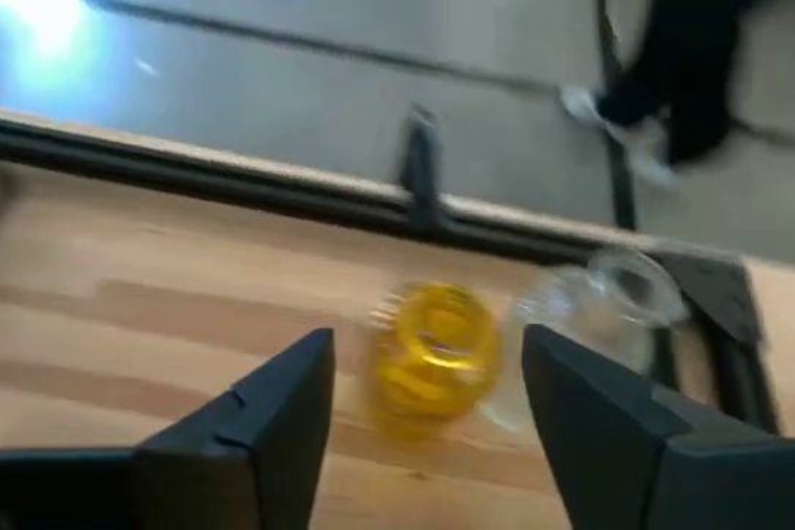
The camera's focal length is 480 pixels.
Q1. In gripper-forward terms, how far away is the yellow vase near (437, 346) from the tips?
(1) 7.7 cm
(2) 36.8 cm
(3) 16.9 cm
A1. (1)

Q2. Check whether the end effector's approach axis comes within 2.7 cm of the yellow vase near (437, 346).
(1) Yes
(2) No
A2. (2)

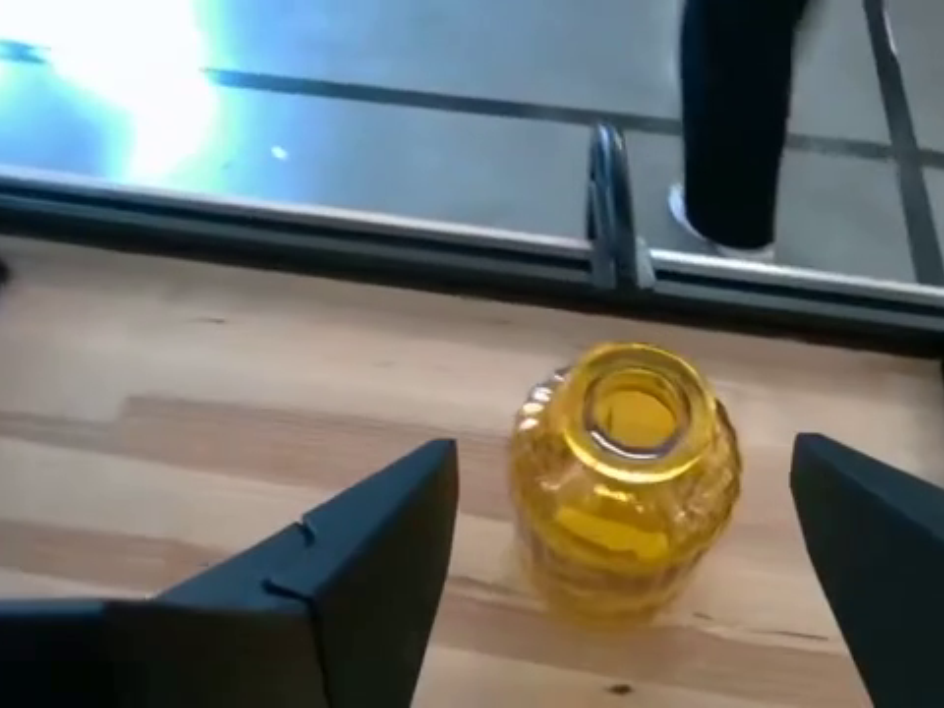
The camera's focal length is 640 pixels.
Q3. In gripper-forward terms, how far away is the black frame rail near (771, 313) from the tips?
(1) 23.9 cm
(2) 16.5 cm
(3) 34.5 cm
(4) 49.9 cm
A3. (2)

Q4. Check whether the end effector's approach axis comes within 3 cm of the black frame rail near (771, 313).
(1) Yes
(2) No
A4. (2)

